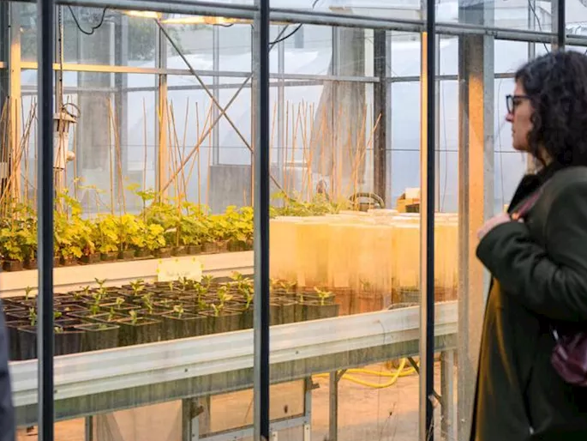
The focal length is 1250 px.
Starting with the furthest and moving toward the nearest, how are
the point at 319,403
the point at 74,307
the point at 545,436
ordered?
the point at 319,403 > the point at 74,307 > the point at 545,436

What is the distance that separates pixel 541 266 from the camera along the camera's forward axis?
2488 mm

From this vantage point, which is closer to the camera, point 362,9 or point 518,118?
point 518,118

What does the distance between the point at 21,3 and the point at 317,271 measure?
4.52ft

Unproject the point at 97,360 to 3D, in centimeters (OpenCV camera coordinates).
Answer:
(-55, 39, 349)

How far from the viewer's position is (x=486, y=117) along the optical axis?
4.67 meters

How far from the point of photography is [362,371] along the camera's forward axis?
171 inches

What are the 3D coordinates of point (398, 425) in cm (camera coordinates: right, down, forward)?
(37, 72, 446)

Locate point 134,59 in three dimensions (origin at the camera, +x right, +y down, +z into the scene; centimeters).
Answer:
(-45, -45, 350)

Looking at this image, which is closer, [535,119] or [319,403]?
[535,119]

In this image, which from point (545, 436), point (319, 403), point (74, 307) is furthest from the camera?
point (319, 403)

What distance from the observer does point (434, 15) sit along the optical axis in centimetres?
446

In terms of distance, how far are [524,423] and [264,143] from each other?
155 centimetres

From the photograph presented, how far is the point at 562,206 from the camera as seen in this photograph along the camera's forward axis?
251cm

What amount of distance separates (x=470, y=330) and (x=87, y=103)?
76.0 inches

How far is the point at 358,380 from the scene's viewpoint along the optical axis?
4326 millimetres

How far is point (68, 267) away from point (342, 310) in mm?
1183

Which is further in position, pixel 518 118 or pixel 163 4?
pixel 163 4

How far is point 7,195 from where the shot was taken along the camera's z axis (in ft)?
10.9

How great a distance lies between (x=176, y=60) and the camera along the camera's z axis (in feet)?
11.8

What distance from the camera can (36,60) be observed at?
3.29 meters

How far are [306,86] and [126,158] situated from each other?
30.2 inches

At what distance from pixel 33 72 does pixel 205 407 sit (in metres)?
1.17
